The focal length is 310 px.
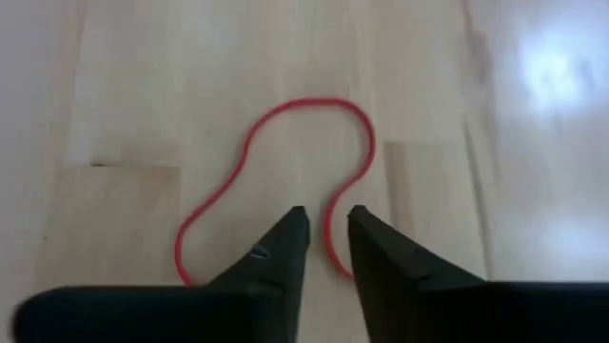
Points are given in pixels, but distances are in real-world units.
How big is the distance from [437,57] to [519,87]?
0.048 meters

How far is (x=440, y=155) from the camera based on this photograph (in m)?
0.145

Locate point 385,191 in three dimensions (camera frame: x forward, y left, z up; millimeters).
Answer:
(137, -37, -9)

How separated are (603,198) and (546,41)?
91 mm

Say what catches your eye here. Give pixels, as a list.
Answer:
- red rubber band (276, 110)

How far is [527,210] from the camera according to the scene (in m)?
0.146

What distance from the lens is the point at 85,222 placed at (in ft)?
0.373

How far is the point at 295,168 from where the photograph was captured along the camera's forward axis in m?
0.132

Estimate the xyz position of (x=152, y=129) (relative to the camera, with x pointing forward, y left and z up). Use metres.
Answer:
(0.126, 0.061, 0.017)

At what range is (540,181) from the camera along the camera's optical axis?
5.96 inches

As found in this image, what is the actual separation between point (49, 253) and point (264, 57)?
0.374 feet

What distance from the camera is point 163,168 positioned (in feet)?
0.403

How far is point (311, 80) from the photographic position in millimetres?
143

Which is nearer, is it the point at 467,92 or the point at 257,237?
the point at 257,237

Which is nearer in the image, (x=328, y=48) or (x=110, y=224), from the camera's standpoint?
(x=110, y=224)

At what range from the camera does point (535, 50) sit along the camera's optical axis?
171mm

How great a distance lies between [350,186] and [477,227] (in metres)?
0.062

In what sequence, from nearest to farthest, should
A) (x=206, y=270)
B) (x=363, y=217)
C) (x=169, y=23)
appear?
(x=363, y=217)
(x=206, y=270)
(x=169, y=23)
